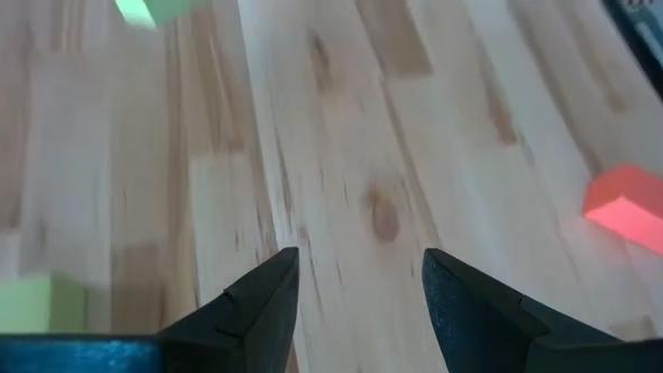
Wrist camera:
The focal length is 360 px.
- from the fingertips, is the green block at x=36, y=305 under 11 centimetres away
[A] Yes
[B] No
- [B]
- Range to the red block at x=636, y=204?
[A] 31.6 centimetres
[B] 48.4 centimetres
[C] 74.0 centimetres
[D] 20.7 centimetres
- [D]
- how much do we shift the wrist sideways to center the fingers on the red block at x=636, y=204
[A] 16.5 centimetres to the left
[B] 16.5 centimetres to the right
- [B]
